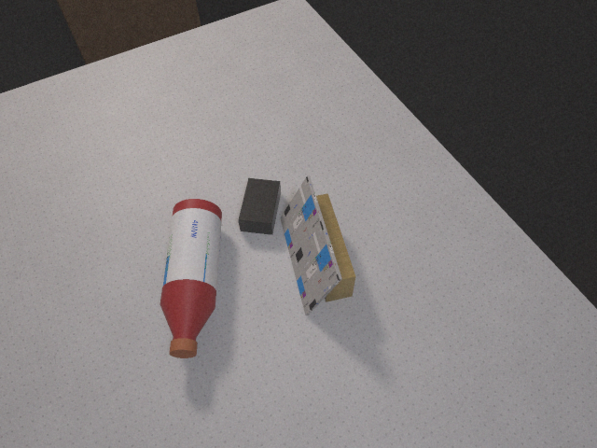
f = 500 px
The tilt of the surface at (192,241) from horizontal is 9 deg.
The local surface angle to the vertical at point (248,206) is 90 deg.
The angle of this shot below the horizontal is 57 deg.
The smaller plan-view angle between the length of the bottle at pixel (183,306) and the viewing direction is 0 deg.
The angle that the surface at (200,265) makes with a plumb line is 60 deg.
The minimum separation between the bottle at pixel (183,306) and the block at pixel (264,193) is 0.9 in.
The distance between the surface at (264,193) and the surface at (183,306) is 7.8 in.
